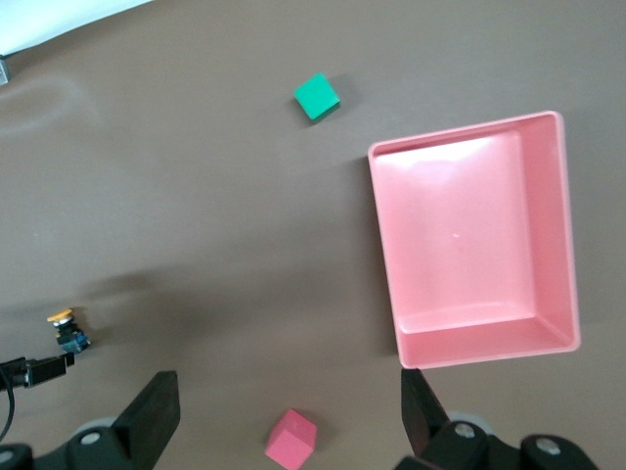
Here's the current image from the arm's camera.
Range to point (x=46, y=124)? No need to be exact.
64 cm.
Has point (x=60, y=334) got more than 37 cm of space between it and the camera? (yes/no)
Yes.
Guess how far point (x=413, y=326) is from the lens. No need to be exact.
63 cm.
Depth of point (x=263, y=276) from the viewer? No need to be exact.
65 cm.
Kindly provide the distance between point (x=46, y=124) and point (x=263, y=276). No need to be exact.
45 cm.
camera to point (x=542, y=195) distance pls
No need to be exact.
54 cm.
